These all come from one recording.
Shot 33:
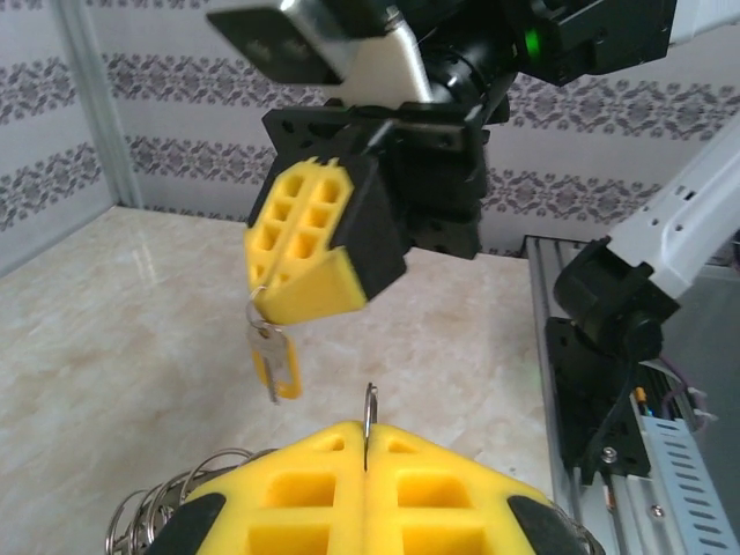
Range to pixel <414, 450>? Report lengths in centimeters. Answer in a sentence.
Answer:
Relative to the camera, pixel <414, 450> sits at a depth of 7.9 centimetres.
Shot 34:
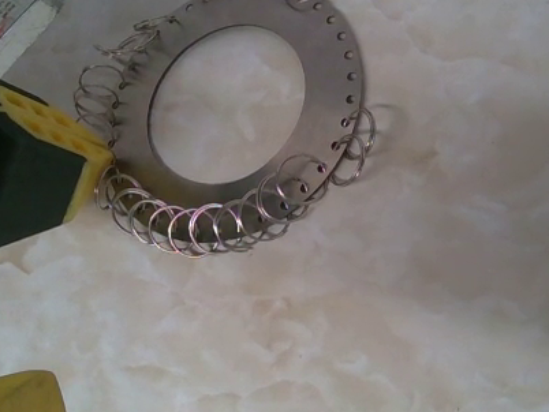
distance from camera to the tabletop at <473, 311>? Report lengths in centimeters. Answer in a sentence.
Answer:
The camera's distance to the tabletop at <473, 311> comes out to 19.5 centimetres.
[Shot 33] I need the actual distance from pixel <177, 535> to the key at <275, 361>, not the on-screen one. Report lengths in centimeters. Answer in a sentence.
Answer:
Measured point to point, pixel <177, 535> and the key at <275, 361> are 13.1 centimetres apart.
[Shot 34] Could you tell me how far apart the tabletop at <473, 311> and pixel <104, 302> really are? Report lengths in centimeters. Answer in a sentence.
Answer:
The distance separating the tabletop at <473, 311> and pixel <104, 302> is roughly 16.8 centimetres.
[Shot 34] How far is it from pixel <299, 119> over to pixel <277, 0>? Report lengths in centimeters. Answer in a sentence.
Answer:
Pixel <277, 0> lies at a distance from pixel <299, 119> of about 6.9 centimetres.
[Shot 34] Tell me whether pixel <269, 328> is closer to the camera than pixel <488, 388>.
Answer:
No
